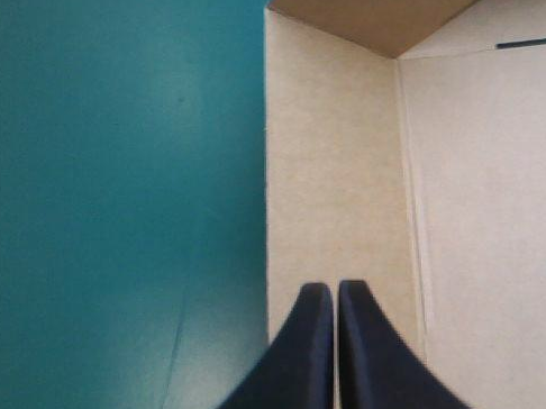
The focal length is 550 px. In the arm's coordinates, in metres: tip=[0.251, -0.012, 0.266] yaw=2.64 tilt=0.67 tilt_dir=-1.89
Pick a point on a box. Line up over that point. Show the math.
Box: at (502, 181)
Going straight down, the gripper lands at: (386, 334)
Error right in the picture: about 0.070 m
Error up in the picture: about 0.082 m
Picture right, in the arm's axes = (cos(yaw), sin(yaw)) = (cos(2.64), sin(2.64)) = (-0.877, 0.481)
Picture up, in the arm's axes = (-sin(yaw), cos(yaw)) = (-0.481, -0.877)
Move = error right * picture right + error up * picture up = 0.070 * (-0.877, 0.481) + 0.082 * (-0.481, -0.877) = (-0.101, -0.038) m
New position = tip + move = (0.251, -0.012) + (-0.101, -0.038) = (0.150, -0.050) m
Distance to move = sqrt((-0.101)^2 + (-0.038)^2) = 0.108 m
Already lined up (within 0.02 m)? 0.108 >= 0.02, so no
